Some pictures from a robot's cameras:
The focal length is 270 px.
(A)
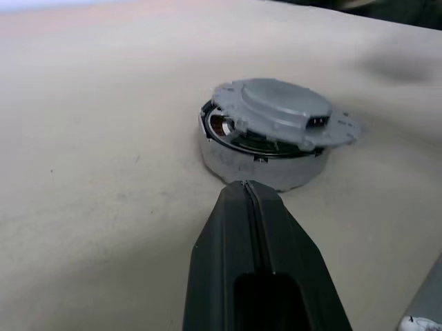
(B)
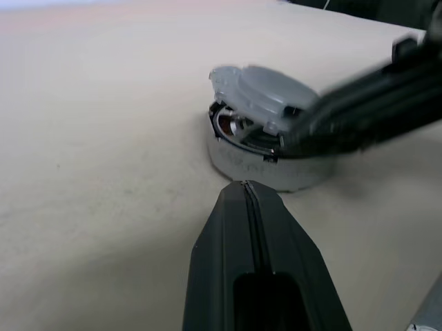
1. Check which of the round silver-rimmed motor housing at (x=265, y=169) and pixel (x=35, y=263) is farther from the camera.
round silver-rimmed motor housing at (x=265, y=169)
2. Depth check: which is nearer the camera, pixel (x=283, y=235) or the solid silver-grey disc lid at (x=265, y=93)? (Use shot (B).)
pixel (x=283, y=235)
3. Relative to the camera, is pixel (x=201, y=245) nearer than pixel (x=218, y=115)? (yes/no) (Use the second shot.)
yes
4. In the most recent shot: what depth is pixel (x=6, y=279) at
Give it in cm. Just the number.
11.7
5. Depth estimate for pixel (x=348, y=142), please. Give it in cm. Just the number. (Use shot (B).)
12.6
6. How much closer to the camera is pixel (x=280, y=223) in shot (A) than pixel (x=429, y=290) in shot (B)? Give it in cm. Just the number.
5.7
